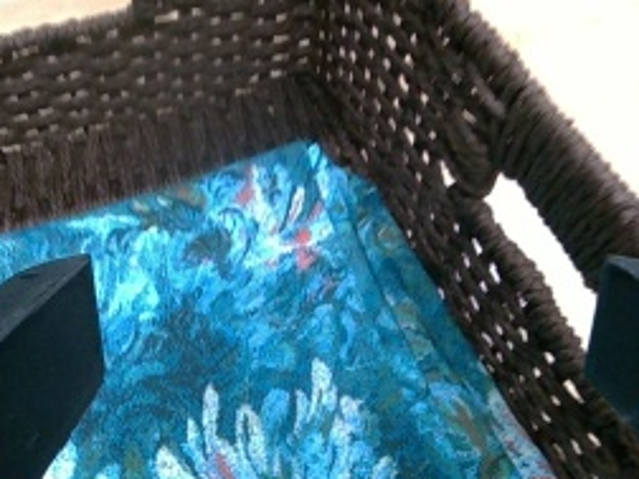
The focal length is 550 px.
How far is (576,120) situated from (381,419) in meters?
0.22

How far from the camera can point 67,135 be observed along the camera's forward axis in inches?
10.89

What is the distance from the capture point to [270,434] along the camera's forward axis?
196mm

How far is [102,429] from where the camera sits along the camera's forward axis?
19.7 cm

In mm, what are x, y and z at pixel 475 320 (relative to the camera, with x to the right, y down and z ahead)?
(60, 31, 215)

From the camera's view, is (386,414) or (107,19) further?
(107,19)

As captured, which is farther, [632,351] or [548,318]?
[548,318]

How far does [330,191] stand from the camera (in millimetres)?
237

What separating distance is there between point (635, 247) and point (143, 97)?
0.23m

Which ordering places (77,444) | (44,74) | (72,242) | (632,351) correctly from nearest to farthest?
(632,351) → (77,444) → (72,242) → (44,74)

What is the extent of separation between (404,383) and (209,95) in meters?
0.18

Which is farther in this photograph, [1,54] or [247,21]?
[247,21]

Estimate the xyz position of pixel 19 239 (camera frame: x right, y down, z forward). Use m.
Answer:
(-0.129, 0.000, 0.227)

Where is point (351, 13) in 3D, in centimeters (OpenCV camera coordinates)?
(1.3, -9.7, 23.8)

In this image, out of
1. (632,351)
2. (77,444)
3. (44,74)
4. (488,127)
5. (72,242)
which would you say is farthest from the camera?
(44,74)

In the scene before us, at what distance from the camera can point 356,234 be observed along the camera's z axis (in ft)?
0.77

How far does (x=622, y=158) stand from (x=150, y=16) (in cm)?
25.2

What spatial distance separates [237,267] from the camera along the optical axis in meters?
0.23

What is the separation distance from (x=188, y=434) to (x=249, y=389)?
0.03 m

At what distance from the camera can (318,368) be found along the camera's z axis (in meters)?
0.20

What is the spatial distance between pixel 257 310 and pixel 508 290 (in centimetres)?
9.2

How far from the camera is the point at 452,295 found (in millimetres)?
226

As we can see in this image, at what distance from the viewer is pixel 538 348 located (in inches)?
7.11
